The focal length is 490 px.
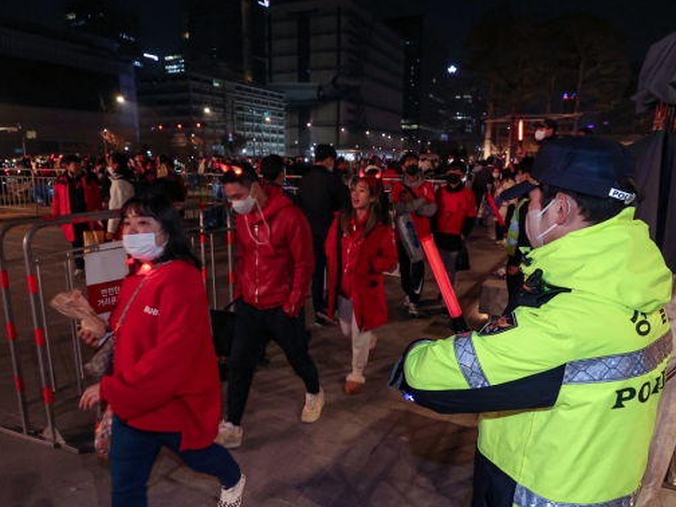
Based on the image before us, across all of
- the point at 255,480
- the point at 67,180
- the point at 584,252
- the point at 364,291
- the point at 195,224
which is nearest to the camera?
the point at 584,252

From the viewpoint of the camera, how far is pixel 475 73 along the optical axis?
36475mm

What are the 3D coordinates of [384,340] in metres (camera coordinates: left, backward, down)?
(-0.56, -5.99, 1.05)

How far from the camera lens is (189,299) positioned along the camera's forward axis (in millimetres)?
2398

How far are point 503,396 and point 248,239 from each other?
8.91 feet

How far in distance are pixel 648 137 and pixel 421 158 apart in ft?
22.8

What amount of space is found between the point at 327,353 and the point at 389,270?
4.45 feet

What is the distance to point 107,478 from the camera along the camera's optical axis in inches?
133

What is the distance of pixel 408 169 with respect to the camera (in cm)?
657

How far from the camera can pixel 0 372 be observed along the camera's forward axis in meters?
4.90

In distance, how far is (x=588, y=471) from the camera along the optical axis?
4.77 ft

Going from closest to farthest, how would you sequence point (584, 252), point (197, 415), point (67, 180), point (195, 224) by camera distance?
point (584, 252) → point (197, 415) → point (67, 180) → point (195, 224)

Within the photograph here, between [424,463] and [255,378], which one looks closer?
[424,463]

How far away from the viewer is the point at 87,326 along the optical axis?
248cm

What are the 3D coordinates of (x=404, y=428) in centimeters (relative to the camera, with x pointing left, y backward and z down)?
(-54, -408, 144)

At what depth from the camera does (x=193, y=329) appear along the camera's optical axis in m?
2.40

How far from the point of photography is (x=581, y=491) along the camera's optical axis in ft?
4.82

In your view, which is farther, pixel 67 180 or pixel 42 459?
pixel 67 180

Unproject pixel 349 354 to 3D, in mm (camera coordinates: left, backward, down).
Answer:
(-125, -5589, 1149)

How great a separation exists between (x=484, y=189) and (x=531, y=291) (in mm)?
12492

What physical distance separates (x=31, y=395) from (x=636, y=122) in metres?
65.6

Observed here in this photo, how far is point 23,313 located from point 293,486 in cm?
532

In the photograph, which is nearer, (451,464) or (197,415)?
(197,415)
